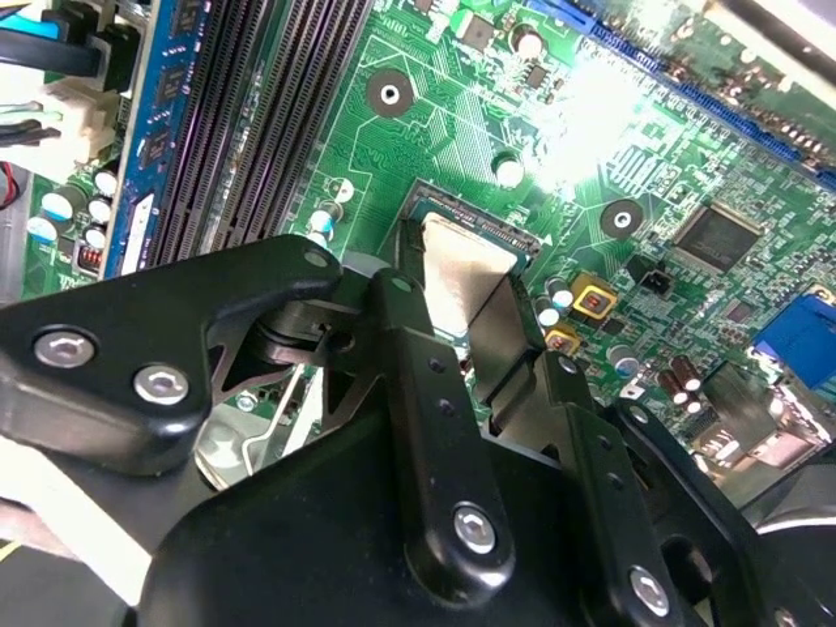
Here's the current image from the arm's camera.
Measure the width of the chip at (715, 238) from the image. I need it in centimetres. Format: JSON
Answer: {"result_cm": 1.6}
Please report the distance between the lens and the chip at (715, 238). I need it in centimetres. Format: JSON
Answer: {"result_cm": 15.3}
